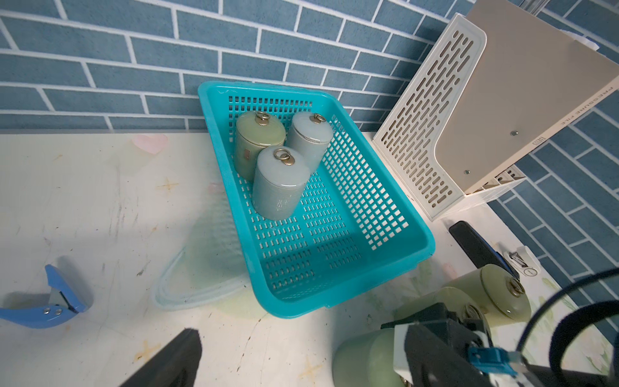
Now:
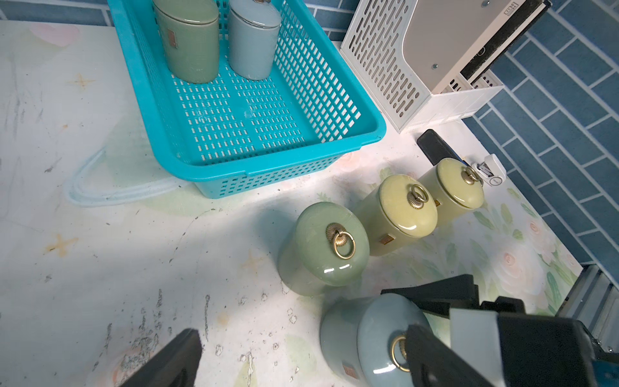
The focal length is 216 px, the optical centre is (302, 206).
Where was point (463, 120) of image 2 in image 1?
[489, 204]
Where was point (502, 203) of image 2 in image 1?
[539, 295]
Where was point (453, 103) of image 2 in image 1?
[481, 196]
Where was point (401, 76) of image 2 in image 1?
[433, 174]
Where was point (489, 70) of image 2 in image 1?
[513, 165]
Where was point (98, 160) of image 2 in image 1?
[179, 261]
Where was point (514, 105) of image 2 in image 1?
[539, 196]
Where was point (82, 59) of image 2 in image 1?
[169, 164]
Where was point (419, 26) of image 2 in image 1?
[450, 137]
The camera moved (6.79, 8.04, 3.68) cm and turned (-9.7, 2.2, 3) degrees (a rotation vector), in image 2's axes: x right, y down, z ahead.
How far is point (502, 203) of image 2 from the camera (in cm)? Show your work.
In image 1: (539, 295)
Lens distortion: small, but non-square pixels can throw off triangulation
Depth ≈ 49.2 cm
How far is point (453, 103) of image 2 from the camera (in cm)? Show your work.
In image 1: (481, 196)
Lens distortion: small, but non-square pixels can throw off triangulation
Depth ≈ 47.2 cm
